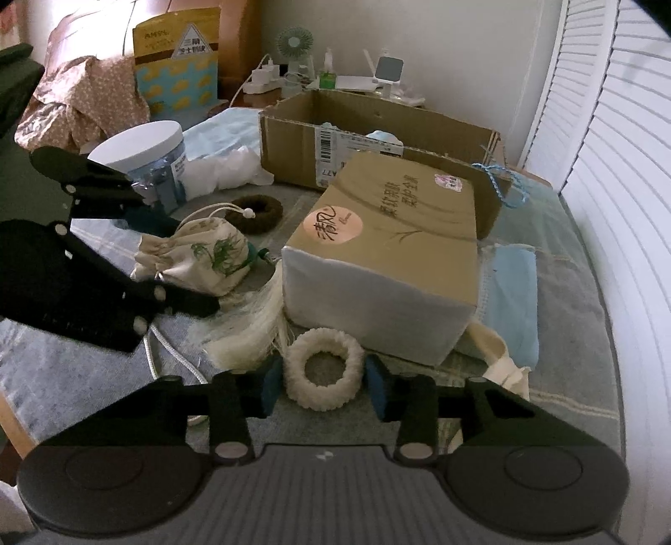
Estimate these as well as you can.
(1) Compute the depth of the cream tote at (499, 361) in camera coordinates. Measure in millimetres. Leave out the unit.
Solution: 140
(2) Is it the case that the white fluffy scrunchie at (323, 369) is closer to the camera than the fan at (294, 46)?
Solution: yes
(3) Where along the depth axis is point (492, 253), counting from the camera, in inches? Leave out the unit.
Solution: 7.5
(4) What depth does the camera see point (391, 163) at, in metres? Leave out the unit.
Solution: 0.210
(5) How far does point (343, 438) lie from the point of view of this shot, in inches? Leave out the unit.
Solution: 5.6
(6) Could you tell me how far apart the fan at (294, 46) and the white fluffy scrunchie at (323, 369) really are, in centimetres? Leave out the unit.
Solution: 81.3
